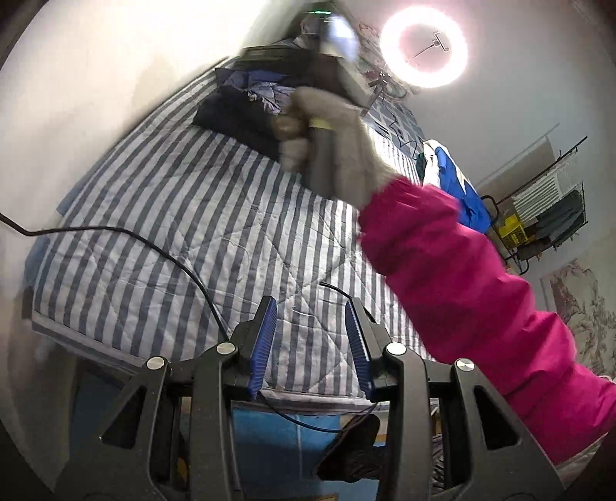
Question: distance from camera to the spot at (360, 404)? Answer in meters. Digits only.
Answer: 0.259

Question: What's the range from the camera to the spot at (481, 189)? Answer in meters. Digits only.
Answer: 1.835

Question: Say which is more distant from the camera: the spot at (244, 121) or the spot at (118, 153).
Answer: spot at (244, 121)

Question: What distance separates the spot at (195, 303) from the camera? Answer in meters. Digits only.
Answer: 0.218

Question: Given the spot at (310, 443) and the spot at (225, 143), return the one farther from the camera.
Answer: spot at (310, 443)

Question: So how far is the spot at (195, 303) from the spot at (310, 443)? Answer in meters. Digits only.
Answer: 0.469

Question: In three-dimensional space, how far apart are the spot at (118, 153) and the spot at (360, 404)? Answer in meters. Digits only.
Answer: 0.474

